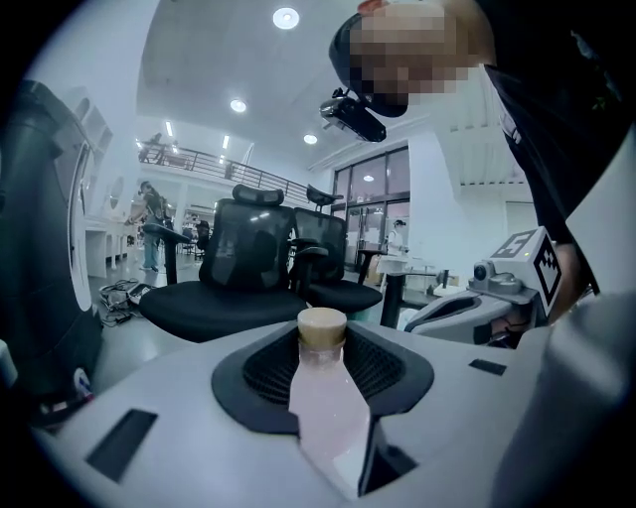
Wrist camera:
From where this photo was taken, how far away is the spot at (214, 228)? 31.3 inches
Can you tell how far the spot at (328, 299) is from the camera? 30.2 inches
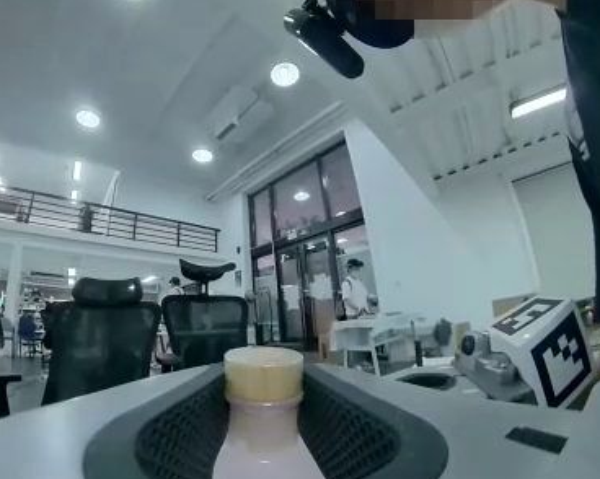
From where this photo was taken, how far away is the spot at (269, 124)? 232.7 inches
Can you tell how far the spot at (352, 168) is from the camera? 192.6 inches
